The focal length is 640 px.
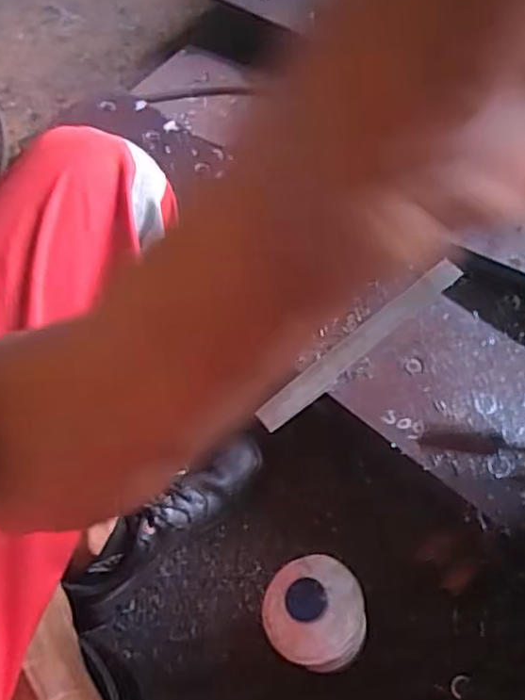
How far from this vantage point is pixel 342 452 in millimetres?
832

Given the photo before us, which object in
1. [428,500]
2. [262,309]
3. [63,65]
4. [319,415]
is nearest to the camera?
[262,309]

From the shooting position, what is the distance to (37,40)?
133.7 centimetres

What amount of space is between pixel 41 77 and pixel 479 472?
1103 mm

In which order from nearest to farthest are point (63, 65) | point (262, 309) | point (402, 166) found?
point (402, 166) < point (262, 309) < point (63, 65)

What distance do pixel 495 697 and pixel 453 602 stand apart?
107mm

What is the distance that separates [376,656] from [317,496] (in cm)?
20.1

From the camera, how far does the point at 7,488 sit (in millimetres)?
271

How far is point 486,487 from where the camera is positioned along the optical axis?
65.8cm

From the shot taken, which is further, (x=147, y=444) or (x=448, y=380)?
(x=448, y=380)

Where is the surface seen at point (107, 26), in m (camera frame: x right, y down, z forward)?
(-0.299, -0.644, 1.346)

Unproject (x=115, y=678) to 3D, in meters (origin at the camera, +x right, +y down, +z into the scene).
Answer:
(-0.164, 0.379, 0.755)

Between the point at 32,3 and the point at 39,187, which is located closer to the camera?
the point at 39,187

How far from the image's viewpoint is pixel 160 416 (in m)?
0.211

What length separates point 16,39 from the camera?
135.1 centimetres

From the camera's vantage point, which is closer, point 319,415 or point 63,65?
point 319,415

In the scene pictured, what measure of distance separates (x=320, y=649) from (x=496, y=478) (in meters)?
0.283

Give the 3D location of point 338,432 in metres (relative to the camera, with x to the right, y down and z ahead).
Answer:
(0.105, 0.112, 0.840)

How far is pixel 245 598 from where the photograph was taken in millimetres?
775

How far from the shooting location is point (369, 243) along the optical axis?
13.1cm

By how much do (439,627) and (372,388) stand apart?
28.8cm

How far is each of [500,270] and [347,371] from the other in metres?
0.292

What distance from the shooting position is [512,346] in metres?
0.735
